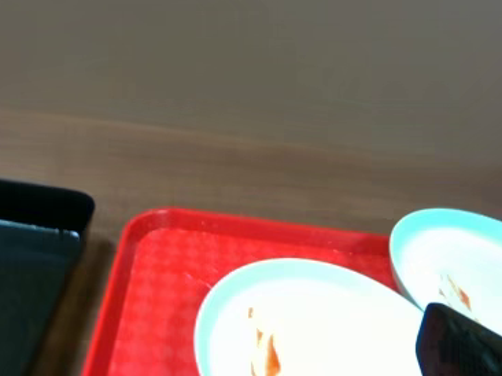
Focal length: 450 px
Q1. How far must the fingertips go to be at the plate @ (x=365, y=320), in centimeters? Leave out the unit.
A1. 28.6

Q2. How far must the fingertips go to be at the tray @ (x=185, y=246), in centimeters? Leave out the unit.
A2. 29.6

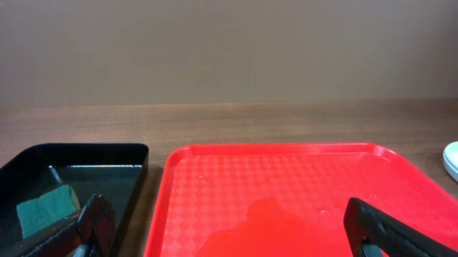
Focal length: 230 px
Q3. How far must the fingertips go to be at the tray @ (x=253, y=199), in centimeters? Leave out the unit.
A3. 23.8

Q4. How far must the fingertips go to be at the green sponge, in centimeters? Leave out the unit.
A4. 27.3

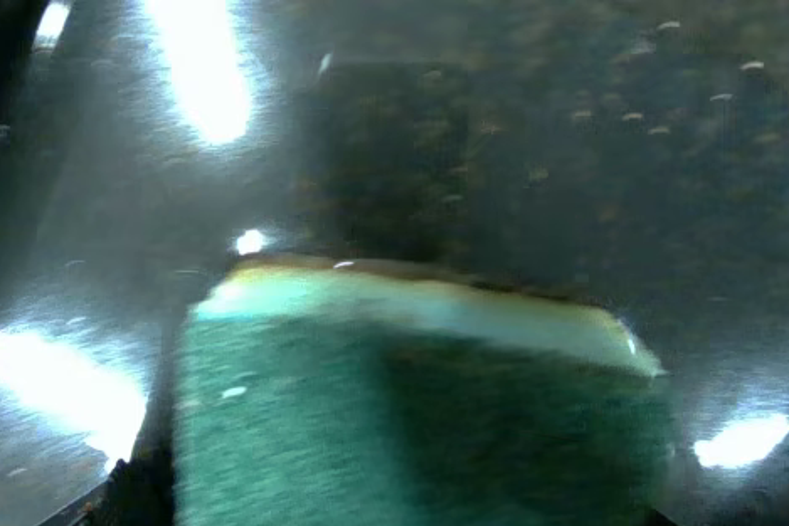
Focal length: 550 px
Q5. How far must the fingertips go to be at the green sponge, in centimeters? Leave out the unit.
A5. 3.4

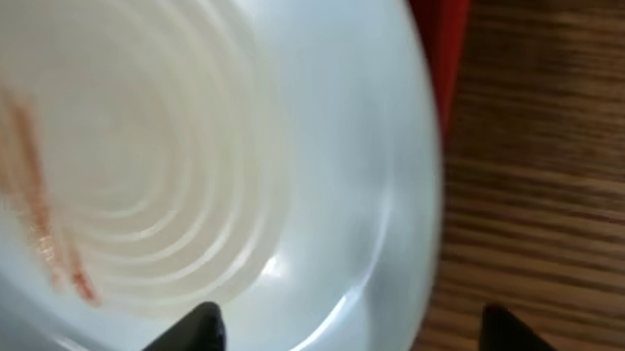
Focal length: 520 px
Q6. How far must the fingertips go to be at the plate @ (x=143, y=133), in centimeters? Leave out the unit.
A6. 7.7

